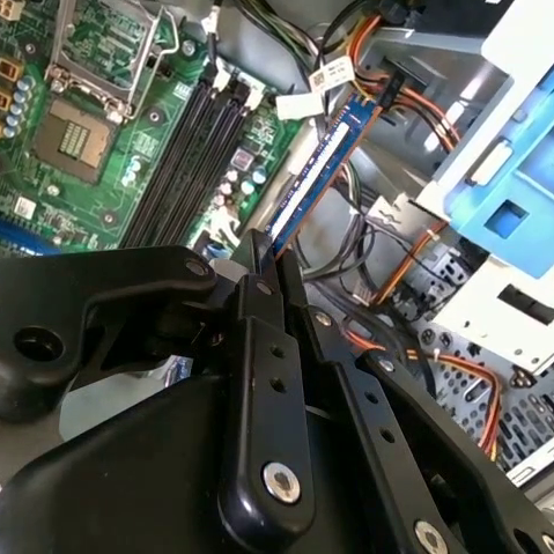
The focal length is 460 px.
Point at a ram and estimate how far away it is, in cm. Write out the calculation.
Pixel: (322, 172)
Edge pixels: (273, 240), (366, 100)
Size in pixels = √((366 - 273)² + (240 - 100)²) = 168 px
Physical size ≈ 5.3 cm
Depth = focal length · physical size / size in pixels = 460 · 5.3 / 168 = 14.5 cm
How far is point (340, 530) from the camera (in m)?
0.07
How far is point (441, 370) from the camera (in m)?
0.30
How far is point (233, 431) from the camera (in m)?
0.07
